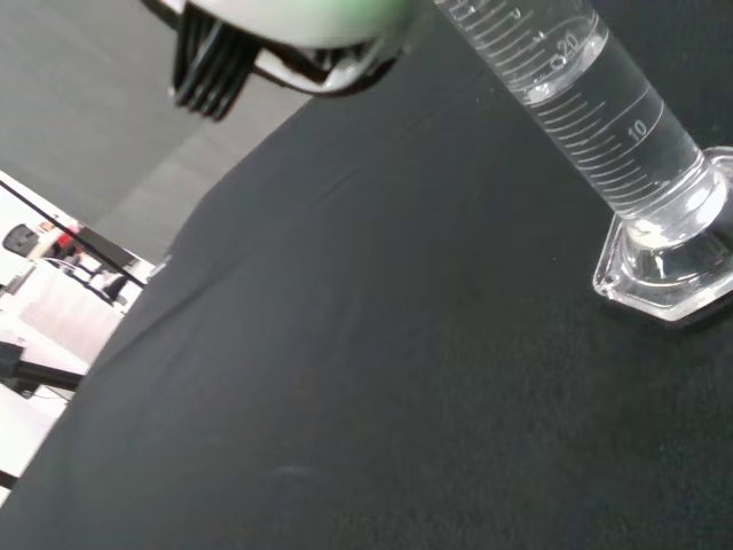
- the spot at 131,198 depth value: 207.0 centimeters
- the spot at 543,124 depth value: 17.9 centimeters
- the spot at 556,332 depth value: 22.1 centimeters
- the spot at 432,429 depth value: 23.6 centimeters
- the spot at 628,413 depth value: 18.0 centimeters
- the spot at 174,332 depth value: 57.4 centimeters
